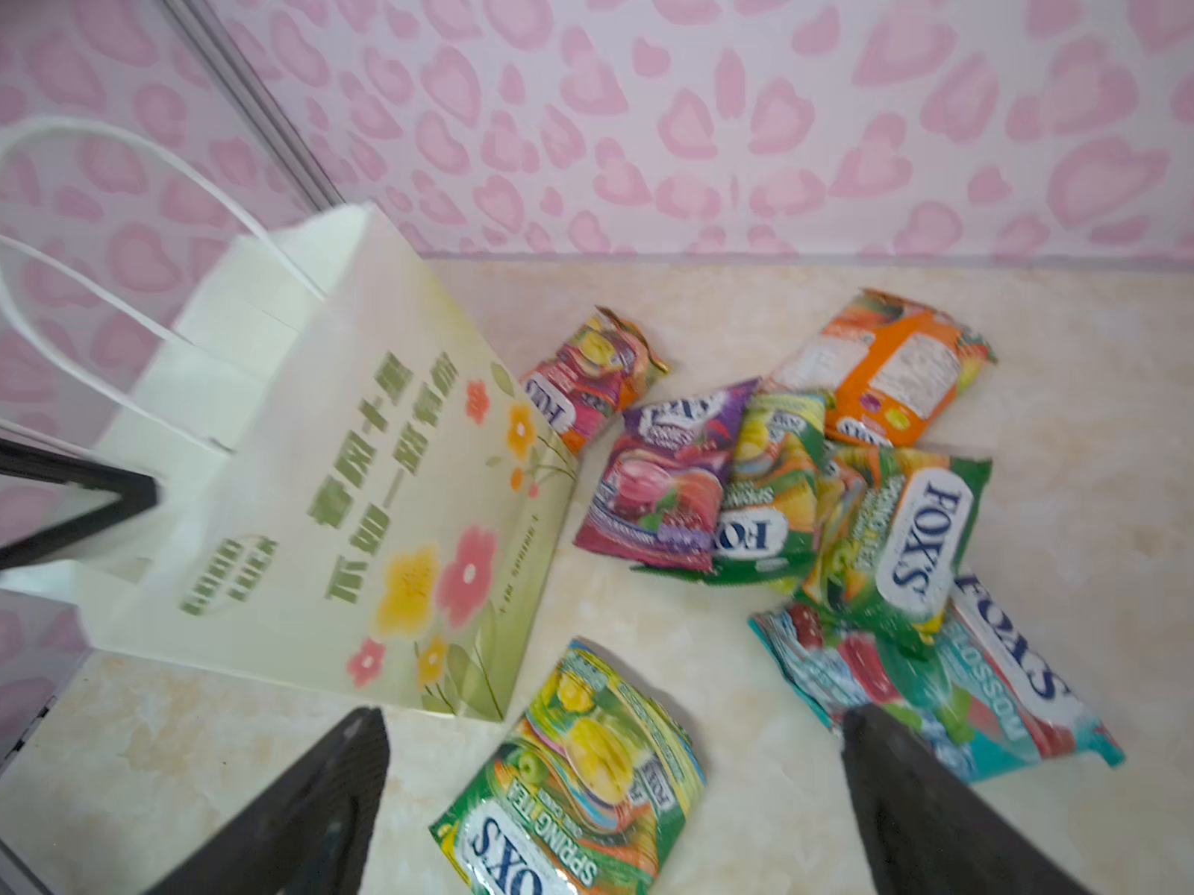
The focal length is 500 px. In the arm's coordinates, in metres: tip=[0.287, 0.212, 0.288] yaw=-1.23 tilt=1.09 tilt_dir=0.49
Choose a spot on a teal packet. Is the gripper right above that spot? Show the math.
Teal packet: pixel (983, 681)
Spot straight below the gripper: (731, 798)
Error right in the picture ≈ 0.147 m
Error up in the picture ≈ 0.050 m
Picture right, in the arm's axes = (cos(yaw), sin(yaw)) = (cos(-1.23), sin(-1.23)) = (0.334, -0.942)
Picture up, in the arm's axes = (-sin(yaw), cos(yaw)) = (0.942, 0.334)
Move = error right × picture right + error up × picture up = 0.147 × (0.334, -0.942) + 0.050 × (0.942, 0.334) = (0.096, -0.122) m
New position = tip + move = (0.287, 0.212) + (0.096, -0.122) = (0.383, 0.090) m
Length of the move = √(0.096² + (-0.122)²) = 0.155 m
Lined up (within 0.02 m)? 0.155 ≥ 0.02, so no
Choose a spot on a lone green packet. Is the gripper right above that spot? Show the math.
Lone green packet: pixel (579, 791)
Spot straight below the gripper: (731, 798)
Error right in the picture ≈ -0.092 m
Error up in the picture ≈ 0.003 m
Picture right, in the arm's axes = (cos(yaw), sin(yaw)) = (cos(-1.23), sin(-1.23)) = (0.334, -0.942)
Picture up, in the arm's axes = (-sin(yaw), cos(yaw)) = (0.942, 0.334)
Move = error right × picture right + error up × picture up = -0.092 × (0.334, -0.942) + 0.003 × (0.942, 0.334) = (-0.028, 0.088) m
New position = tip + move = (0.287, 0.212) + (-0.028, 0.088) = (0.259, 0.300) m
Length of the move = √((-0.028)² + 0.088²) = 0.092 m
Lined up (within 0.02 m)? 0.092 ≥ 0.02, so no
